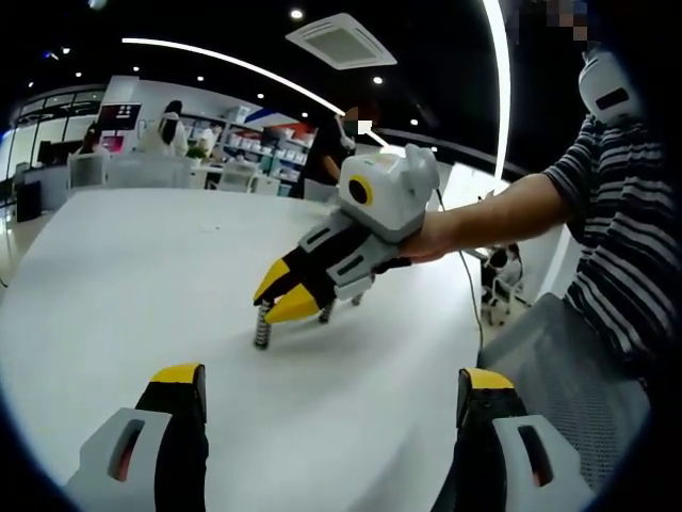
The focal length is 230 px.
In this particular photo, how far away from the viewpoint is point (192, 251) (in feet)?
1.14

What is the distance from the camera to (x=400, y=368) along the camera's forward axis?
0.791 feet

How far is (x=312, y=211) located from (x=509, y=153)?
4296mm

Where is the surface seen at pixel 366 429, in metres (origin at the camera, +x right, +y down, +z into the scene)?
(0.025, 0.141, 0.154)

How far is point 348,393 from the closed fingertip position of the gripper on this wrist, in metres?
0.10

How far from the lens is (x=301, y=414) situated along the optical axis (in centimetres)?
15.4

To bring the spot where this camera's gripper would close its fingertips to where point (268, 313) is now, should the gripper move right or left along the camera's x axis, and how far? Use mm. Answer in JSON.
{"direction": "left", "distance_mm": 64}

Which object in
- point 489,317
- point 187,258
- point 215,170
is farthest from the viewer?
point 489,317

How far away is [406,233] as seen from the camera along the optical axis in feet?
0.63

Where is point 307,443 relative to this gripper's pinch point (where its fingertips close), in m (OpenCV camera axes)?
(-0.026, 0.077, 0.014)

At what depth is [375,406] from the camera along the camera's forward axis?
0.18 m

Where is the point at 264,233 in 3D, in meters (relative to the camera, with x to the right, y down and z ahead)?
(-0.190, -0.081, 0.567)

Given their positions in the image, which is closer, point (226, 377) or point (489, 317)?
point (226, 377)

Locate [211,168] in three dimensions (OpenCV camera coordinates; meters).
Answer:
(-1.576, -1.206, 2.329)

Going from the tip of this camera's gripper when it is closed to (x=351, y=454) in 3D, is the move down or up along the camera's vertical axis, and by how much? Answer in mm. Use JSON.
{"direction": "down", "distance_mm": 88}

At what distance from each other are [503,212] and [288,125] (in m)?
5.62

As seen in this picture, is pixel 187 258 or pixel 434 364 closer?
pixel 434 364

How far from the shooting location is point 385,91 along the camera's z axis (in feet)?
10.27

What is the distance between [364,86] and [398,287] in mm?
4285

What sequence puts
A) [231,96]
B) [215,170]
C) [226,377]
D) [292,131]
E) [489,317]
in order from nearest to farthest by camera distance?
[226,377], [215,170], [489,317], [231,96], [292,131]

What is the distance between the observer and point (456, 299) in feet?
1.73

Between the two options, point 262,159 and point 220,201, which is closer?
point 220,201

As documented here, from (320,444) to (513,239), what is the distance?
30.3 centimetres

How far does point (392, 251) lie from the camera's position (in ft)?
0.63

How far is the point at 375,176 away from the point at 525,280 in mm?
5128

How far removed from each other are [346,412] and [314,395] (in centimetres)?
3.3

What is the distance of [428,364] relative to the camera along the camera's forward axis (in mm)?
260
